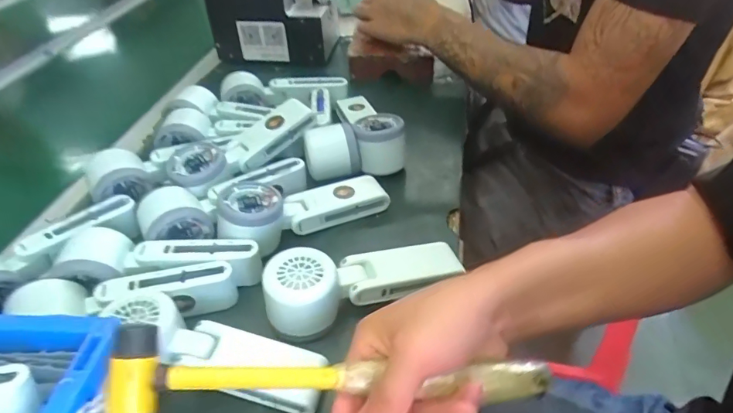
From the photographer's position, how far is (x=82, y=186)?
511 mm

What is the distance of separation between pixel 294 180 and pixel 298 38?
35.8 centimetres

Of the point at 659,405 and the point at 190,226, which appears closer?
the point at 190,226

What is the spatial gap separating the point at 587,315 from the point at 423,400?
0.445ft

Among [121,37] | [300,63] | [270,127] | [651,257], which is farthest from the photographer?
[121,37]

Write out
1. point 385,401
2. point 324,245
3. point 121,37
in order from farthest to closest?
point 121,37, point 324,245, point 385,401

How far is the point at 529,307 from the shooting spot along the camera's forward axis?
0.305 meters

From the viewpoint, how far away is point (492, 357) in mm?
303

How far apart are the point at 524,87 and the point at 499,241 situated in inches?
10.50

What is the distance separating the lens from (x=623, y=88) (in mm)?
491

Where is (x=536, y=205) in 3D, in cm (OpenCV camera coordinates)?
(26.4, -0.2, 72.0)

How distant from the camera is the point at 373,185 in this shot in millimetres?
487

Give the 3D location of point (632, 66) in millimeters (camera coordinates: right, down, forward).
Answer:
(272, -143, 477)

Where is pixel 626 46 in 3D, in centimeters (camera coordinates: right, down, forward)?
(26.0, -15.9, 46.5)

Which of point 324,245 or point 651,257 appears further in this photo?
point 324,245

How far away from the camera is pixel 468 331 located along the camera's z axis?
11.14 inches

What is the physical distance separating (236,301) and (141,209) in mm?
133

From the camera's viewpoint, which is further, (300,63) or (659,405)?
(300,63)

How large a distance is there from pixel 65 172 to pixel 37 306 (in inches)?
79.46

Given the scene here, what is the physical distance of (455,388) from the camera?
11.39 inches

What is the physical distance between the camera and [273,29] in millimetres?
750

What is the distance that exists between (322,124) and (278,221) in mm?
156

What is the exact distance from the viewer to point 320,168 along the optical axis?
0.508m
